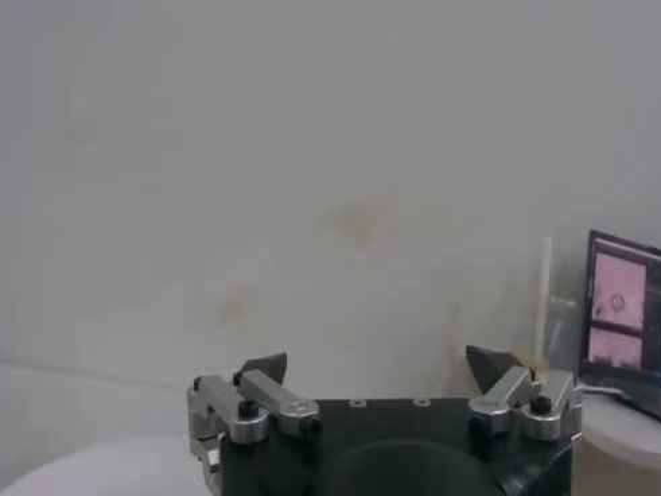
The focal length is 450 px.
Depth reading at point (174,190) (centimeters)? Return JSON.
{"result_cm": 68.7}
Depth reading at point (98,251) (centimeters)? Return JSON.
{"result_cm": 67.2}
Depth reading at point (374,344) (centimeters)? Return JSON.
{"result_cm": 74.9}
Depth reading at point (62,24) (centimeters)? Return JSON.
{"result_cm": 68.3}
